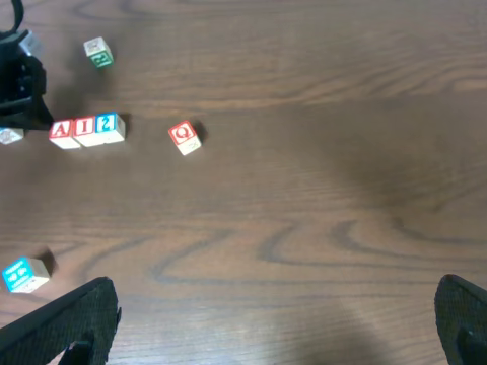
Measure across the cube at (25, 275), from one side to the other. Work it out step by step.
Actual span ≈ 3.9 cm
Opposite edges: (16, 262), (34, 289)
Span in pixels = √((34 − 16)² + (289 − 262)²) = 32 px
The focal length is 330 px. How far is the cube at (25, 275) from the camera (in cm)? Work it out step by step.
Distance = focal length × actual span ÷ span in pixels = 330 × 3.9 ÷ 32 = 40.2 cm
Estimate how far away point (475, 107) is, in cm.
46.9
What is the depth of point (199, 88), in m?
0.507
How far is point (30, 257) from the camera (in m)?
0.426
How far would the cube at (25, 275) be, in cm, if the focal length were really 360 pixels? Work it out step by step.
Distance = focal length × actual span ÷ span in pixels = 360 × 3.9 ÷ 32 = 43.9 cm
